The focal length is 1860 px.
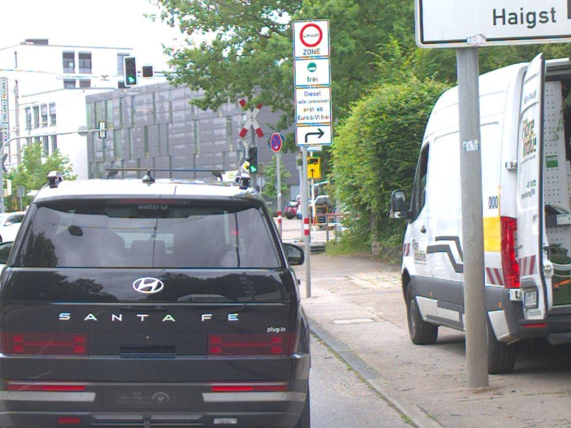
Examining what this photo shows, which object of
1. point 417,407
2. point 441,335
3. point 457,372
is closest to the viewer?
point 417,407

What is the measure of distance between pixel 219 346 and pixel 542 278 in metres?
5.08

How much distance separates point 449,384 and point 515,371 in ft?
2.56

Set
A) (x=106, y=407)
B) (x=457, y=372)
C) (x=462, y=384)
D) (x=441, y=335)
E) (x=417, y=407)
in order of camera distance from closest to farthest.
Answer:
(x=106, y=407), (x=417, y=407), (x=462, y=384), (x=457, y=372), (x=441, y=335)

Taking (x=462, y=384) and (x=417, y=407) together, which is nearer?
(x=417, y=407)

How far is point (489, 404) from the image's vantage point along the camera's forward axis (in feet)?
47.1

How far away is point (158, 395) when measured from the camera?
984 cm

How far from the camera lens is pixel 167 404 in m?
9.83

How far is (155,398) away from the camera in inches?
387

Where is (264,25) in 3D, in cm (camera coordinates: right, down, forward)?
(-61, -544, 5405)

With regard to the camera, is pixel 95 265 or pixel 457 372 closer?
pixel 95 265

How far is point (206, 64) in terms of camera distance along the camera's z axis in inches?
2183

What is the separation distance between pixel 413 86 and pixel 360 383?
29.2 metres

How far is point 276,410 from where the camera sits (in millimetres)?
9882

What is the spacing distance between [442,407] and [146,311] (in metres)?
4.75

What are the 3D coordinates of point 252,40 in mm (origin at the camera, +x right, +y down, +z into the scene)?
(-951, -4931, 53240)

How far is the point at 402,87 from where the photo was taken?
45.6m

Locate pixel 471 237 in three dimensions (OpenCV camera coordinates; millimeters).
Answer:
(1678, 205, 16885)

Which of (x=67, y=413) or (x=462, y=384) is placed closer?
(x=67, y=413)

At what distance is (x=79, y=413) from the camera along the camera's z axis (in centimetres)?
976

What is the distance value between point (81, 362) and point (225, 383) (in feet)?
2.54

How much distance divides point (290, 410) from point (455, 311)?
327 inches

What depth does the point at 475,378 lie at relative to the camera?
15741 mm
